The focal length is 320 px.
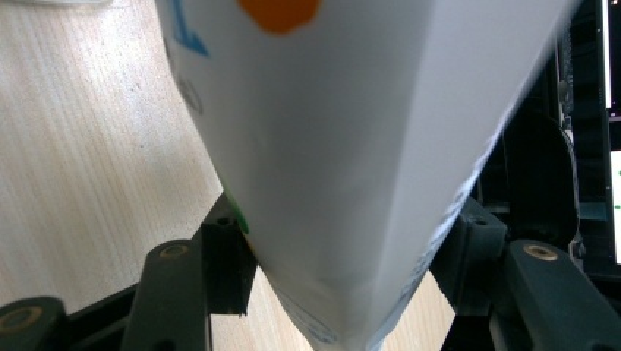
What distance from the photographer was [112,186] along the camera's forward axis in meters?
0.134

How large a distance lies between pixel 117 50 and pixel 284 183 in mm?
130

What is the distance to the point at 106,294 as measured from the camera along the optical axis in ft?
0.425

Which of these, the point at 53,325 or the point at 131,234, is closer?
the point at 53,325

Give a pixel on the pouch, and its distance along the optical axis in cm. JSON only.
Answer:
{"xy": [352, 168], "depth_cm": 4.8}

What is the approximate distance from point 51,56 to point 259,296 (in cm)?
15.4

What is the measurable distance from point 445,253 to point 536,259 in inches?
0.83

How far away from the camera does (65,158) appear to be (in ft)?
0.400

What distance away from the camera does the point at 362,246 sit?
2.29 inches

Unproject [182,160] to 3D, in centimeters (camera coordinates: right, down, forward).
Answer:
(-6.4, -0.7, 15.8)

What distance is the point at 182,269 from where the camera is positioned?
6.4 centimetres

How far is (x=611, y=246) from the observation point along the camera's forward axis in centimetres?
100.6

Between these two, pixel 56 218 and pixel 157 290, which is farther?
pixel 56 218

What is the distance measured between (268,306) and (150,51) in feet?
0.507

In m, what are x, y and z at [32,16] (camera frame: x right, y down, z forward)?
(-0.102, -0.059, 0.117)

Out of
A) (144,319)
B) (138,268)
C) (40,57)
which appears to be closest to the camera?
(144,319)

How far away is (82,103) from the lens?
127 mm

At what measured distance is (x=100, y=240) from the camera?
12.9cm
